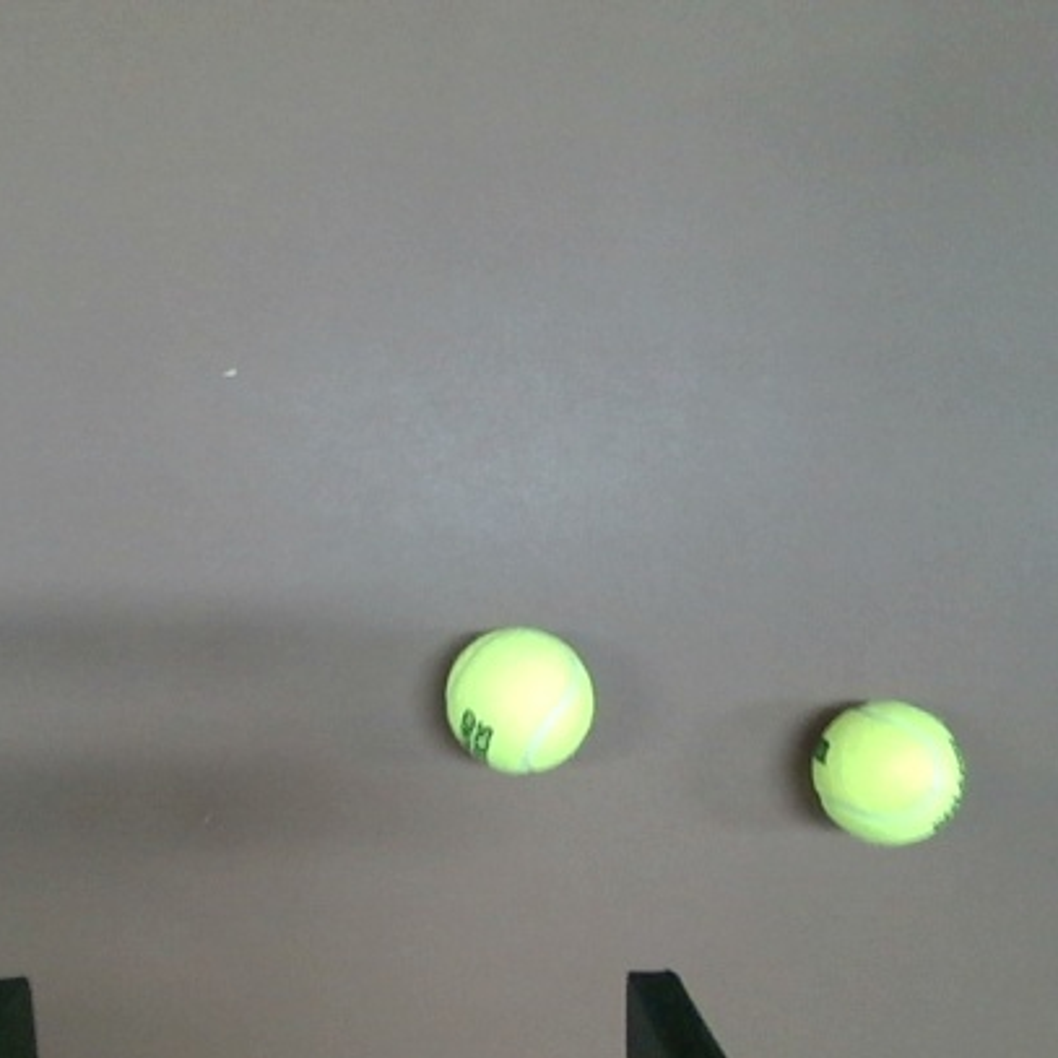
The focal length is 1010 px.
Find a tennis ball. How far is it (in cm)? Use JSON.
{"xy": [516, 690], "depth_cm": 46.0}
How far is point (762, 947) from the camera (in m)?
0.527
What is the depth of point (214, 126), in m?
0.468
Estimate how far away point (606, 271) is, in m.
0.487
